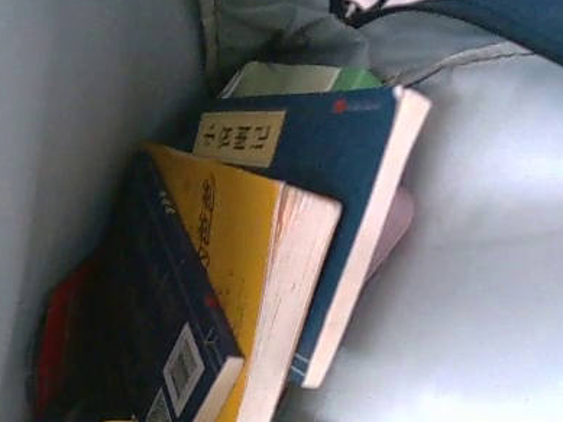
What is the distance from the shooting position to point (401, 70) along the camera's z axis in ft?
1.143

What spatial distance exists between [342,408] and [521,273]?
114mm

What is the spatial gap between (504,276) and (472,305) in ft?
0.065

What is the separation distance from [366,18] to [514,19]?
0.105 m

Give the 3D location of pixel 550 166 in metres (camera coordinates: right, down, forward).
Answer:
(0.126, -0.020, 0.277)

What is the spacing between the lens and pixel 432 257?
0.990ft

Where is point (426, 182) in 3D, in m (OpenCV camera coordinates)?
(0.080, -0.015, 0.325)

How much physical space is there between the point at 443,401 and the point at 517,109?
0.503 feet

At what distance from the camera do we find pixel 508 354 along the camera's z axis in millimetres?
252

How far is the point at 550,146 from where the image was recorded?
0.282 meters

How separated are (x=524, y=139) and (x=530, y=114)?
0.014 m

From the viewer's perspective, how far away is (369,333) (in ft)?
1.012

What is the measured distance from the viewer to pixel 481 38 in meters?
0.330

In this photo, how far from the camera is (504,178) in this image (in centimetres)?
29.3

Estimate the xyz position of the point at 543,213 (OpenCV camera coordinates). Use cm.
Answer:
(12.0, 0.1, 27.0)

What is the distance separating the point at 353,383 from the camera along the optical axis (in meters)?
0.303

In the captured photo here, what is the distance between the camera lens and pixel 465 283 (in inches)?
11.11
